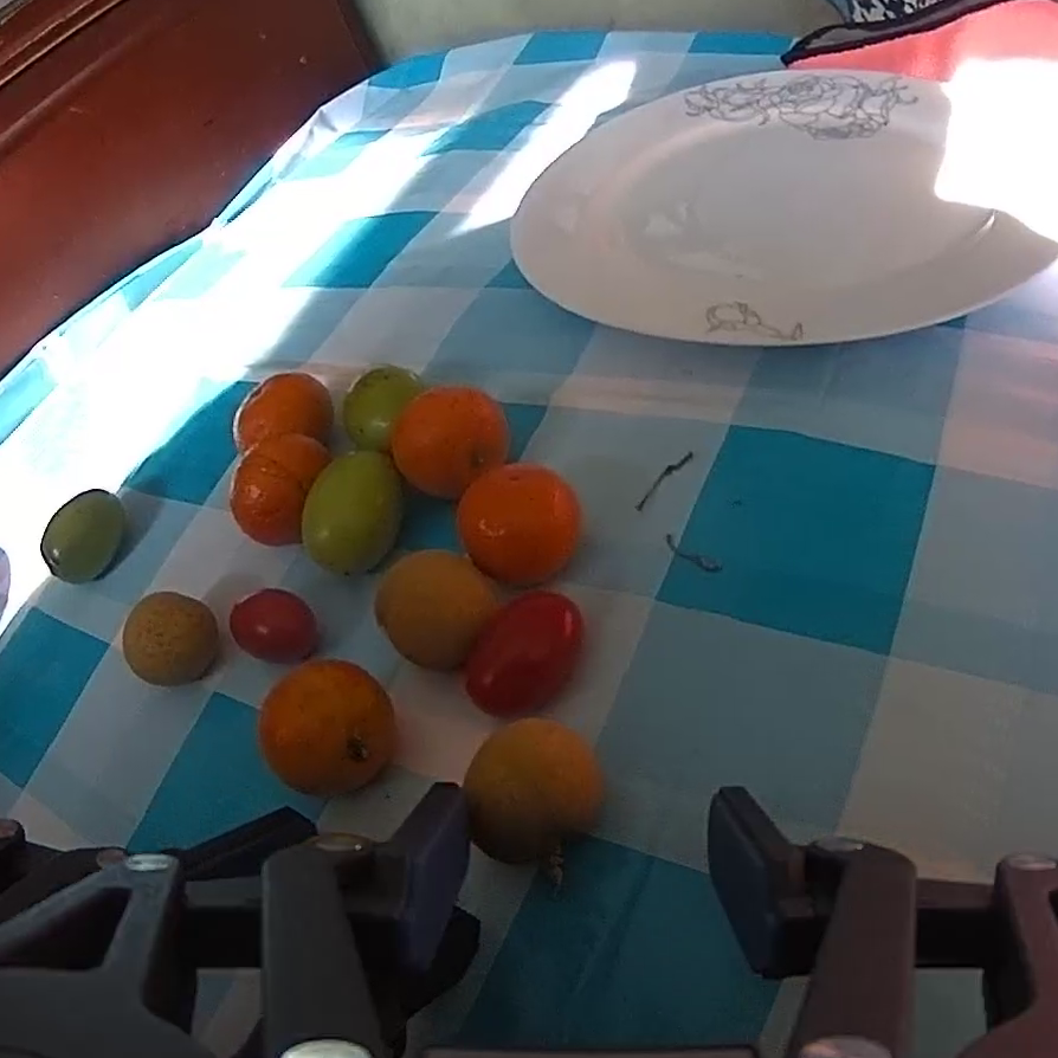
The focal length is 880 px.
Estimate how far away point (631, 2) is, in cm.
42.5
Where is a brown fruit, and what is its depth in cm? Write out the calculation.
Pixel: (533, 788)
Endpoints: (520, 721), (547, 859)
Apparent span = sqrt((547 - 520)^2 + (859 - 721)^2) = 141 px
Real span ≈ 2.8 cm
Depth = focal length * real span / apparent span = 880 * 2.8 / 141 = 17.5 cm
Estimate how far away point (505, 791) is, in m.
0.167
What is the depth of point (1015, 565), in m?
0.187
